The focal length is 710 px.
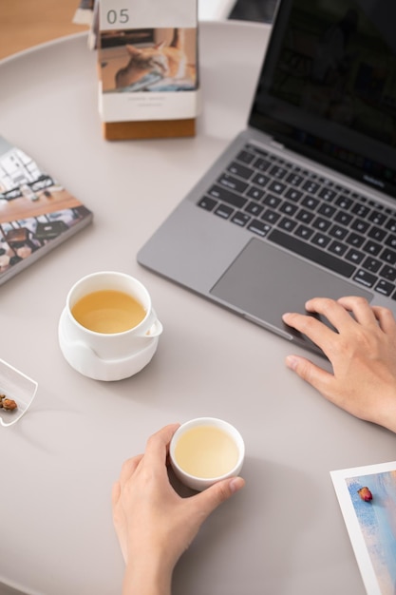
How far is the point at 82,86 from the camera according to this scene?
1.23m

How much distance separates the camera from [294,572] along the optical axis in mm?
784

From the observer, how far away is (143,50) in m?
1.07

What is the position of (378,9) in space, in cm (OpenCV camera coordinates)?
(25, -40, 98)

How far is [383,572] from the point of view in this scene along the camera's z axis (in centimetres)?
78

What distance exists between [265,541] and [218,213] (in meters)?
0.48

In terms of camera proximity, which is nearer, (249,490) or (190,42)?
(249,490)

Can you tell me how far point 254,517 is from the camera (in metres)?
0.82

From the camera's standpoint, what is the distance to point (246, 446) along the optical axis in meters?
0.87

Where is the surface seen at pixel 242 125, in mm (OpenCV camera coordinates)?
(75, -289, 1206)

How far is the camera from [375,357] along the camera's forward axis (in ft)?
3.04

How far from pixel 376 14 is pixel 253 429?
0.59m

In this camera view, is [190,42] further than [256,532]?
Yes

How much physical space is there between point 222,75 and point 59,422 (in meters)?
0.72

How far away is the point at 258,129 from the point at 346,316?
38 centimetres

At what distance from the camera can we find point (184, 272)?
1003 mm

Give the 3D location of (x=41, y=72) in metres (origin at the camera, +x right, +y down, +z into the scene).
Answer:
(-0.27, -0.39, 1.25)

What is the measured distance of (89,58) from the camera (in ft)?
4.17

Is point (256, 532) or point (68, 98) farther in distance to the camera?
point (68, 98)

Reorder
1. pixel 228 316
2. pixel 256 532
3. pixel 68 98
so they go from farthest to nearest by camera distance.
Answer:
pixel 68 98, pixel 228 316, pixel 256 532

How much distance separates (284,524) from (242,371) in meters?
0.20

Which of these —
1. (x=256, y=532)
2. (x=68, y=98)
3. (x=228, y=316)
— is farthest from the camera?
(x=68, y=98)

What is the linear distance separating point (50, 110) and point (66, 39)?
176mm
